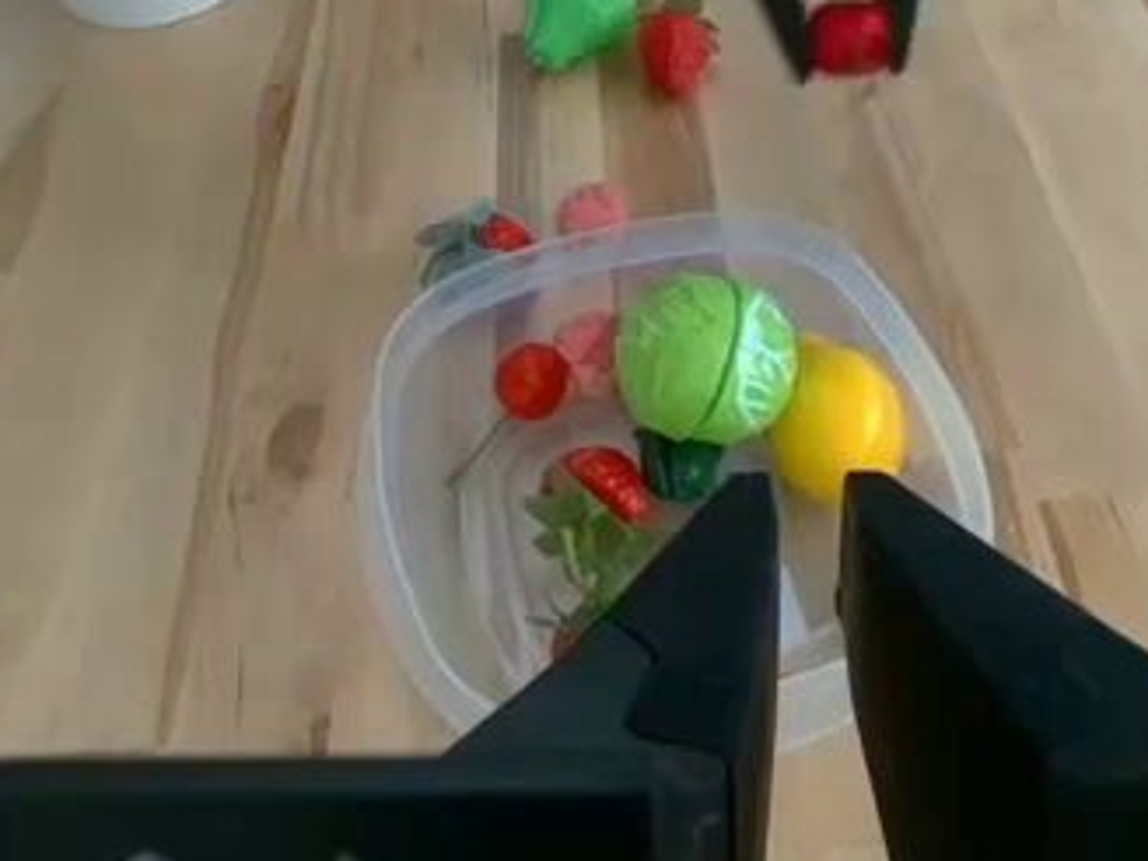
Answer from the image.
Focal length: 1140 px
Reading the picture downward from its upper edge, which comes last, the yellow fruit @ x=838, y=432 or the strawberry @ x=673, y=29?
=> The yellow fruit
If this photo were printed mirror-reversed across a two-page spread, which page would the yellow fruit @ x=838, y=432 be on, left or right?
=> Left
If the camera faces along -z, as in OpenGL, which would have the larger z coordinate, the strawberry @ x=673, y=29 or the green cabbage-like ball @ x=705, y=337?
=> The green cabbage-like ball
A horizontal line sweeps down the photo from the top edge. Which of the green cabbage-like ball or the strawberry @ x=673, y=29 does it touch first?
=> The strawberry
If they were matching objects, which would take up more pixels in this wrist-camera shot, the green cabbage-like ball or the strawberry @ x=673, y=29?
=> The green cabbage-like ball
